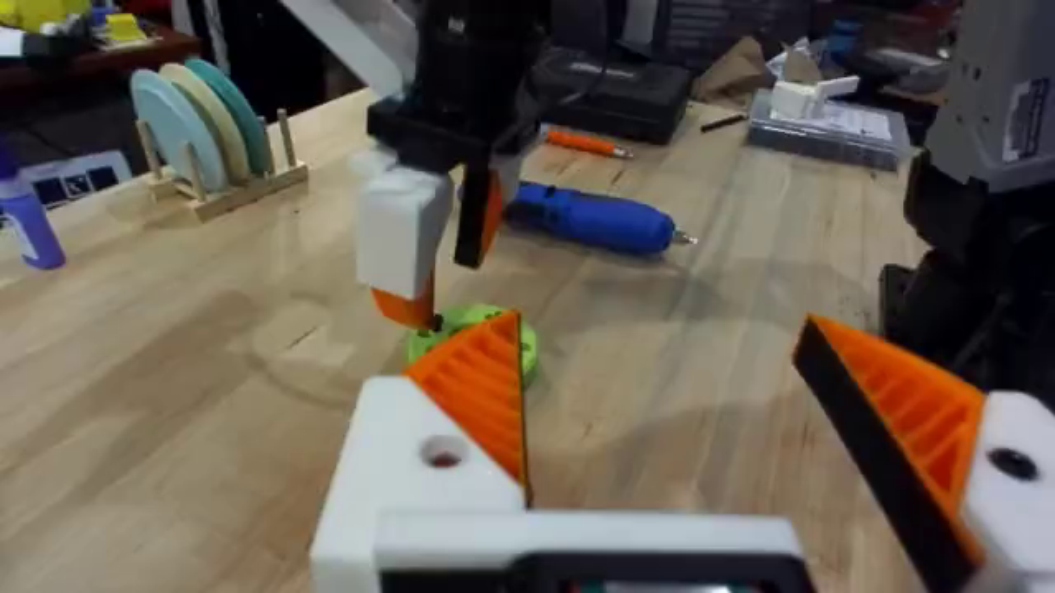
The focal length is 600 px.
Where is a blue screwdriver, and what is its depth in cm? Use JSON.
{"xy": [602, 221], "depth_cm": 53.2}
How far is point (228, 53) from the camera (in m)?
2.700
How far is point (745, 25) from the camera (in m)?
1.658
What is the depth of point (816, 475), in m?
0.362
